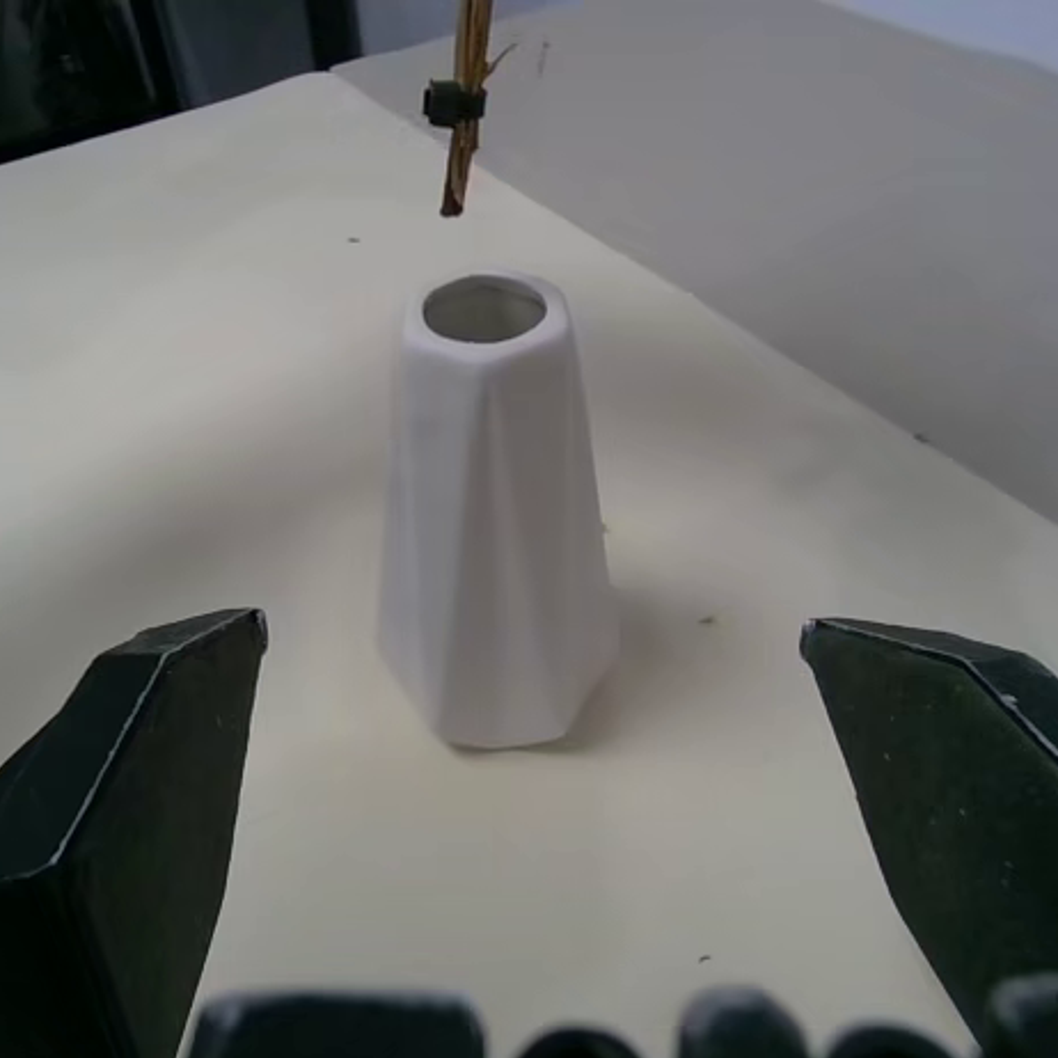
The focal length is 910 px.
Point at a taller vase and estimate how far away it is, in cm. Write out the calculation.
Location: (498, 619)
Opposite edges: (388, 510), (598, 510)
Size in the image = 598 - 388 = 210 px
Actual size ≈ 5.9 cm
Distance = focal length · actual size / size in the image = 910 · 5.9 / 210 = 25.6 cm
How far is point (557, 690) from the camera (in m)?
0.278
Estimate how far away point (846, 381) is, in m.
0.424
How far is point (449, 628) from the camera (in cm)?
26.1
